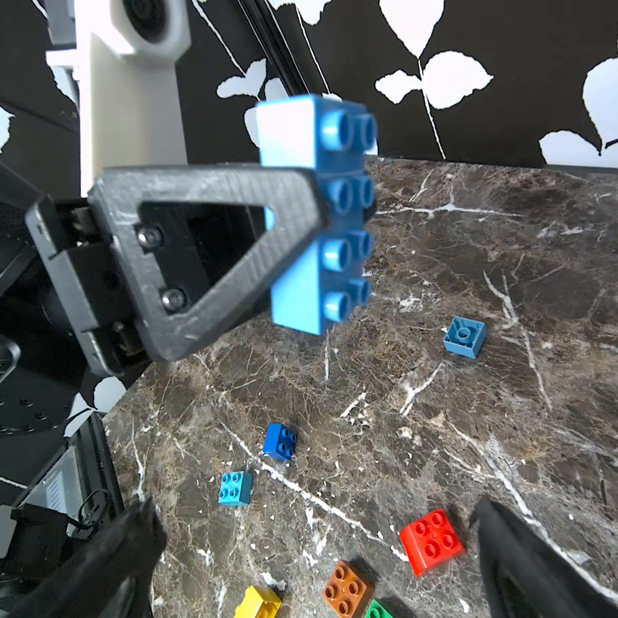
Operator: Work out how far the gripper fingertips are from the small light blue brick located at 464,336. Report lengths in centimetres. Answer in JSON.
Robot: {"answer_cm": 32.4}
Operator: Along the approach direction, how far is the oblong light blue lego brick located at 300,290 past the fingertips (centimetres)? Answer in JSON.
Robot: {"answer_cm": 3.9}
Operator: How should the TCP move vertically in its camera image, up or down, to point straight at the oblong light blue lego brick located at 300,290? Answer in JSON.
Robot: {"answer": "up"}
Operator: Tell me the sideways offset of the oblong light blue lego brick located at 300,290 relative to the end effector. Report lengths in centimetres. Answer in JSON. Use signs: + is right.
Robot: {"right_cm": -0.5}
